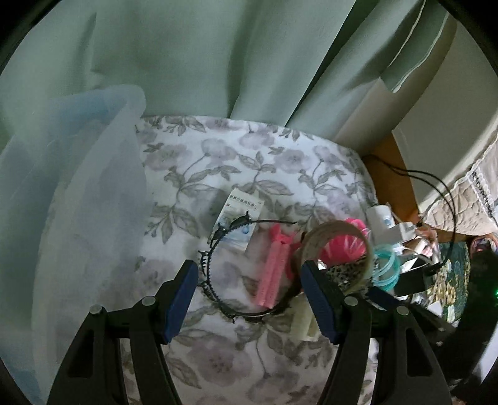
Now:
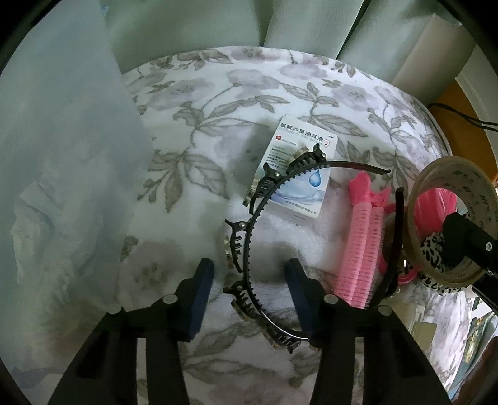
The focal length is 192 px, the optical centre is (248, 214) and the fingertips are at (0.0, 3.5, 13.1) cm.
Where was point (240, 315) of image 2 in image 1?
[205, 298]
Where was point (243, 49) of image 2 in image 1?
[214, 120]
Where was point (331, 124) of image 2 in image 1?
[267, 187]
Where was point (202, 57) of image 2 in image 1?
[184, 123]
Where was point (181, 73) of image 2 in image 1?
[168, 136]
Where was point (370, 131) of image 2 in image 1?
[297, 189]
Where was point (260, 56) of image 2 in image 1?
[226, 127]
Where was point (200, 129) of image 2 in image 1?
[182, 190]
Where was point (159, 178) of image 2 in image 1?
[157, 222]
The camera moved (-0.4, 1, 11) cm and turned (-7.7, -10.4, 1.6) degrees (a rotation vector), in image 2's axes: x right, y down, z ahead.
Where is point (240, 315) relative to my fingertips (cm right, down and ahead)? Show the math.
Same point in image 1: (205, 298)
Lens distortion: too large to triangulate
Depth: about 9.4 cm
Right of the camera: about -0.4 cm
Down from the camera: about 5.5 cm
From the fingertips = (right, down, depth) - fingertips = (-0.4, 5.5, 9.4) - (0.0, 3.5, 13.1) = (-0.4, 2.0, -3.7) cm
Is that point where the fingertips would close? maybe
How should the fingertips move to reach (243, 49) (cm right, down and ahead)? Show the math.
Same point in image 1: (214, 120)
Lens distortion: too large to triangulate
Depth: about 18.6 cm
Right of the camera: about -0.7 cm
Down from the camera: about -22.1 cm
From the fingertips = (right, down, depth) - fingertips = (-0.7, -22.1, 18.6) - (0.0, 3.5, 13.1) = (-0.7, -25.6, 5.5) cm
Is that point where the fingertips would close? no
